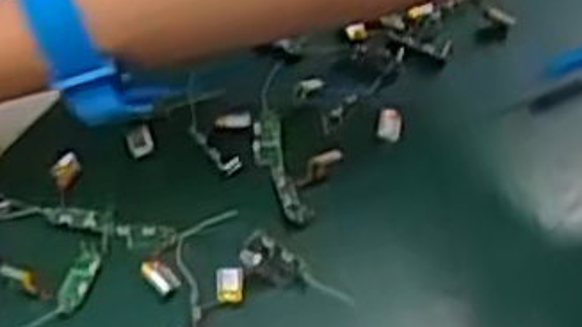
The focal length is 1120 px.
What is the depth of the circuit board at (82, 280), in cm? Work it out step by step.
Edge pixels: (95, 248), (61, 315)
True size ≈ 2.9 cm
Apparent size = √((95 - 61)² + (315 - 248)²) = 75 px
Depth = focal length · true size / apparent size = 1120 · 2.9 / 75 = 43.3 cm
